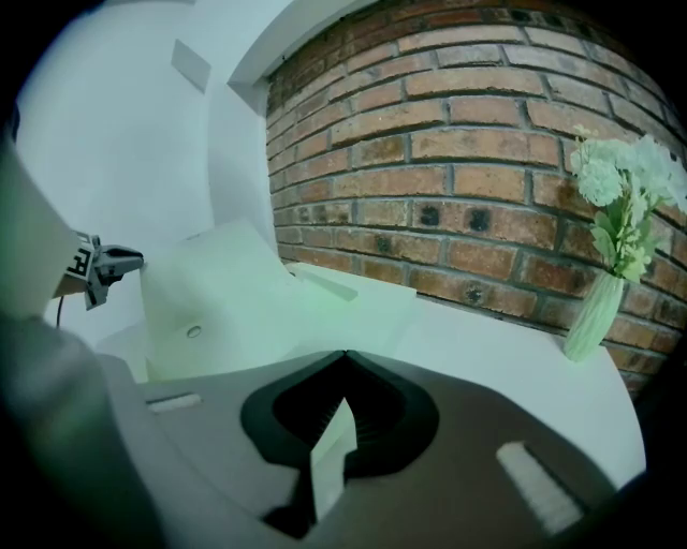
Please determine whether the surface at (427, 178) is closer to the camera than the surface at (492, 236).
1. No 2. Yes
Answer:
1
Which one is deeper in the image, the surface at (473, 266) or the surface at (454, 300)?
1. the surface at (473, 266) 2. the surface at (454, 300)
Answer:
2
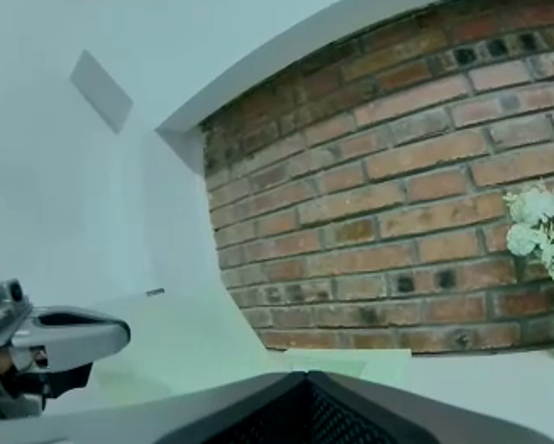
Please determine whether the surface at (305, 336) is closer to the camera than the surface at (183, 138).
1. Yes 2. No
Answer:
1
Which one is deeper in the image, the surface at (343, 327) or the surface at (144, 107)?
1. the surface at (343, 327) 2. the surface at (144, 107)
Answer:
2
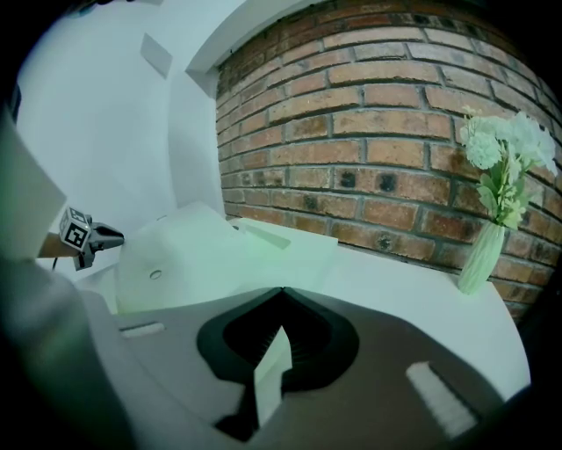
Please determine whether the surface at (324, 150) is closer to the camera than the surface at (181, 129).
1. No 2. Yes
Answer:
2
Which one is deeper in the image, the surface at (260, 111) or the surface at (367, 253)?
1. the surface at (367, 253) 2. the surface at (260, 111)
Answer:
2
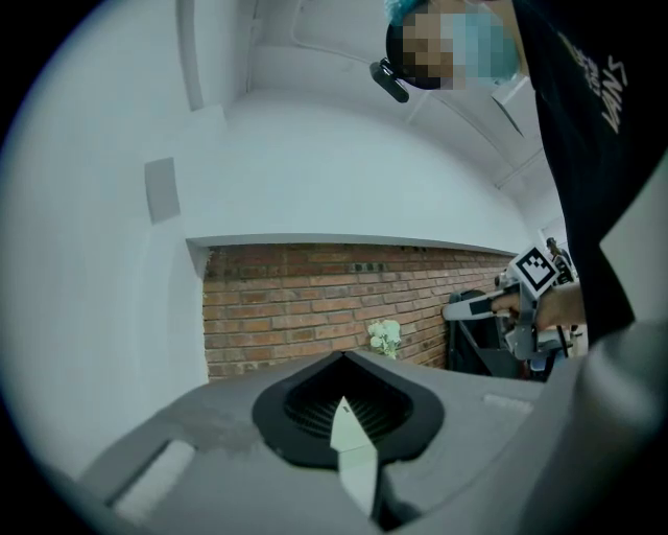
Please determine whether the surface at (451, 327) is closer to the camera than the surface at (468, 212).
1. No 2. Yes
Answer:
2
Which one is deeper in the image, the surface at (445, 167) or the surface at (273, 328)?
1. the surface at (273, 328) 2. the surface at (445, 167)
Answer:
2
